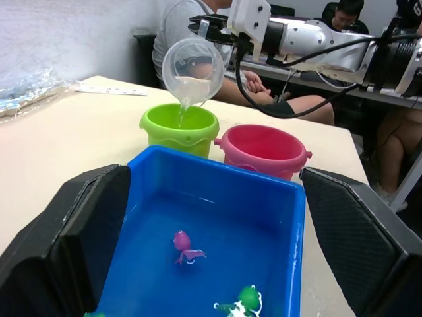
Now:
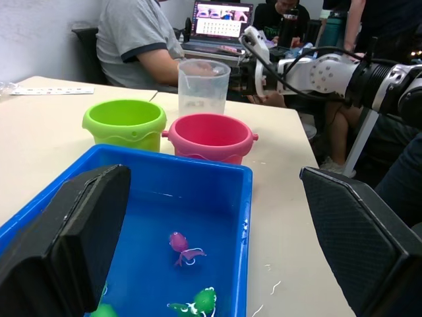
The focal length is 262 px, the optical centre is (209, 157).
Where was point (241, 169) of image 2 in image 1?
[294, 186]
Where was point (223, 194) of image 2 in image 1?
[272, 210]
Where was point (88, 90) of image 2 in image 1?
[142, 92]
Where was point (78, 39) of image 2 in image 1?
[138, 44]
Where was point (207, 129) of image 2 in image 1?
[258, 140]
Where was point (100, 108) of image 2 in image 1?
[157, 110]
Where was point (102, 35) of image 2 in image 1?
[159, 42]
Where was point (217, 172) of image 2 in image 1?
[268, 186]
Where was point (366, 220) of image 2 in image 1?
on the gripper
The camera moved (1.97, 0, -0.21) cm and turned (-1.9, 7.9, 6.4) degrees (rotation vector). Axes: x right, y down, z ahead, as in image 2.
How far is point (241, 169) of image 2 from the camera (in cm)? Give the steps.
Same point in image 1: (294, 186)
Lens distortion: small
With the camera's turn undone = (294, 186) rotated by (1.9, -7.9, -6.4) degrees = (258, 169)
Disparity in x = 258 - 241 = 17 px
Pixels from centre = 258 - 209 = 49 px
Depth = (focal length × move right - pixels from centre × move ahead) / disparity = (262 × 1.97 - 49 × (-0.21)) / 17 = (516.14 - (-10.29)) / 17 = 526.43 / 17 = 31.0 cm
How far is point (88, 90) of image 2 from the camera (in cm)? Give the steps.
Same point in image 1: (142, 92)
Lens distortion: small
With the camera's turn undone = (142, 92) rotated by (1.9, -7.9, -6.4) degrees = (93, 90)
Disparity in x = 93 - 88 = 5 px, too small to triangulate
Depth by eye ≈ 73.9 cm
